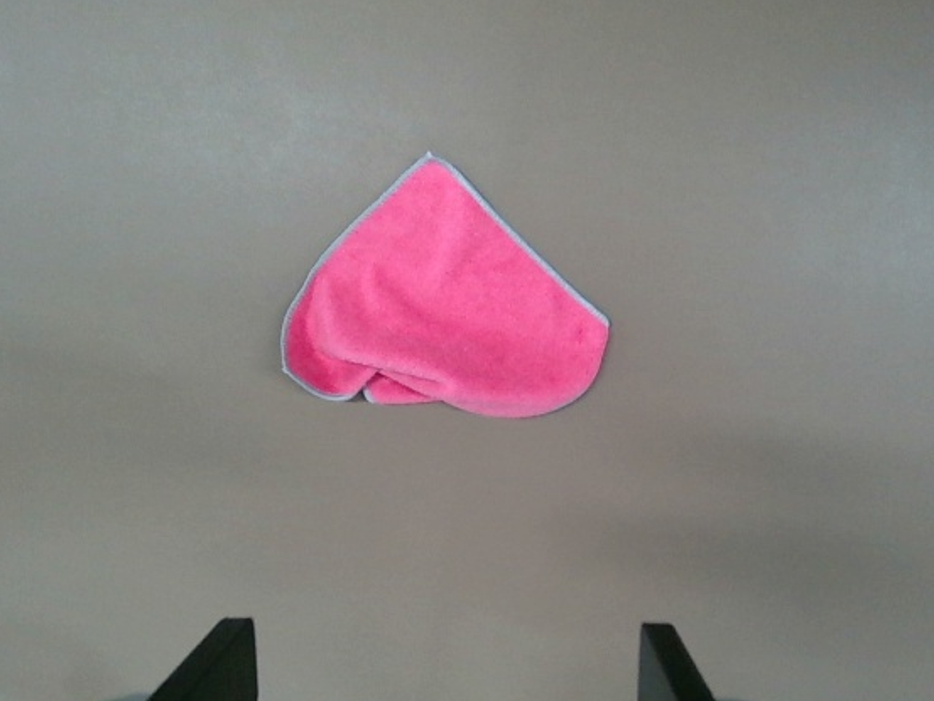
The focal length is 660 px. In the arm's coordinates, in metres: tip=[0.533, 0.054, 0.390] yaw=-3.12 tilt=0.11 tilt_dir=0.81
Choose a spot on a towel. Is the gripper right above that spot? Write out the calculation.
Towel: at (428, 306)
Where the gripper would land: (515, 380)
Error right in the image ~ -0.070 m
Error up in the image ~ 0.061 m
Image right, in the arm's axes = (cos(yaw), sin(yaw)) = (cos(-3.12), sin(-3.12)) = (-1.000, -0.022)
Image up, in the arm's axes = (-sin(yaw), cos(yaw)) = (0.022, -1.000)
Move = error right * image right + error up * image up = -0.070 * (-1.000, -0.022) + 0.061 * (0.022, -1.000) = (0.071, -0.059) m
New position = tip + move = (0.533, 0.054) + (0.071, -0.059) = (0.604, -0.005) m
Length of the move = sqrt(0.071**2 + (-0.059)**2) = 0.092 m
Lined up (within 0.02 m)? 0.092 >= 0.02, so no
